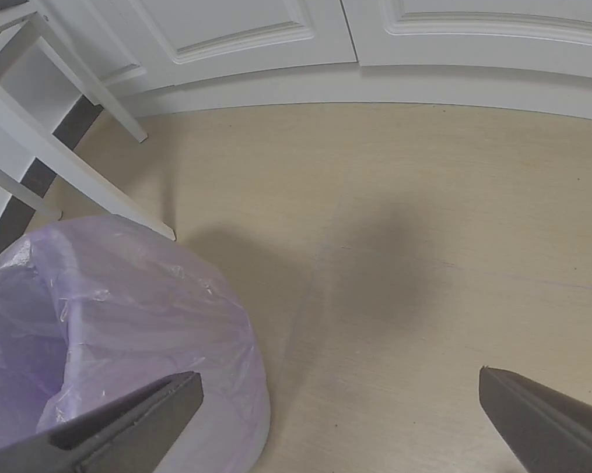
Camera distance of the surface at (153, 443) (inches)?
Somewhere near 2.6 in.
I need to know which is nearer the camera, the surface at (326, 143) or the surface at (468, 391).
Pretty sure it's the surface at (468, 391).
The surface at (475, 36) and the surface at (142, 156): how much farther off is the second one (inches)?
The surface at (142, 156) is 14.8 in farther back.
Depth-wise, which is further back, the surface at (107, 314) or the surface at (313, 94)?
The surface at (313, 94).
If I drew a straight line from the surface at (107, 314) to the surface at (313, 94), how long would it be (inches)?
Estimated: 17.6 in.
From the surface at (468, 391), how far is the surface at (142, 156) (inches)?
My estimate is 28.6 in.
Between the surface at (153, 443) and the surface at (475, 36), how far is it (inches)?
Just about 16.6 in.
